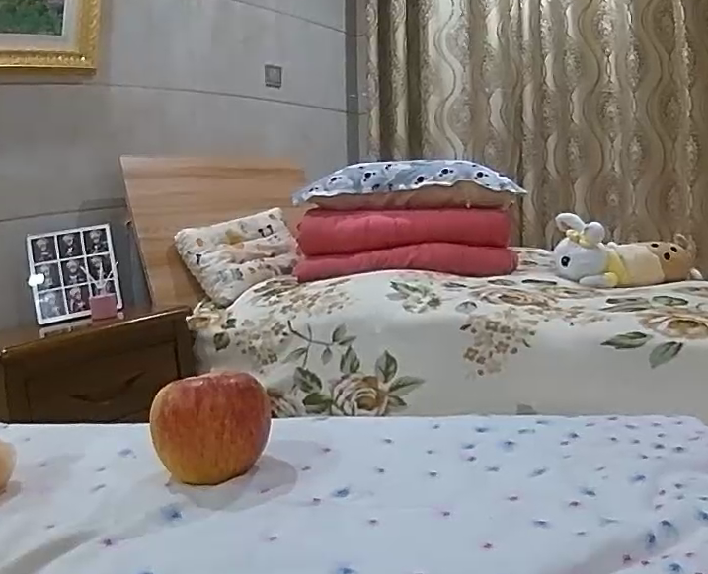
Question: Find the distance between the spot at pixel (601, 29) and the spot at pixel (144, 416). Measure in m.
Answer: Roughly 1.987 m.

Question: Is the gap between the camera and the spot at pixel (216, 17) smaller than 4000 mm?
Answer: yes

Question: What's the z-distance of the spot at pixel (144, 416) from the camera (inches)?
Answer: Its depth is about 54.4 in.

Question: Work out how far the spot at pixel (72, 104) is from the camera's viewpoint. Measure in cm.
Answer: 161.9 cm, roughly.

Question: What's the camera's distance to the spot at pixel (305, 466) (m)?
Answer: Estimated at 0.438 m.

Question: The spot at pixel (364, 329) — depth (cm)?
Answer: 127.3 cm from the camera.

